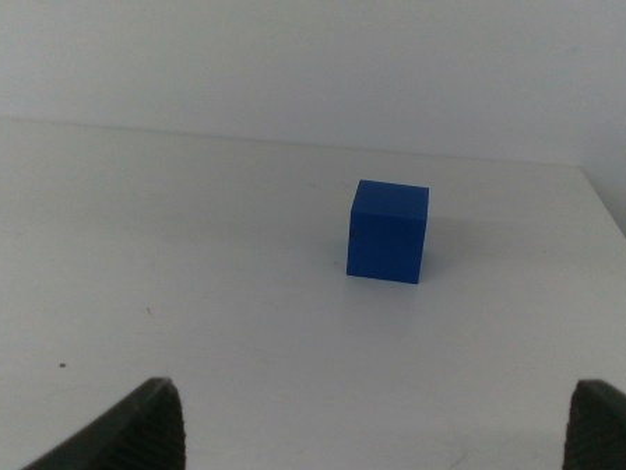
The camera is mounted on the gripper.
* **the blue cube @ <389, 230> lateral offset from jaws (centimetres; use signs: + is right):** +2.1
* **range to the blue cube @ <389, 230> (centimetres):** 42.1
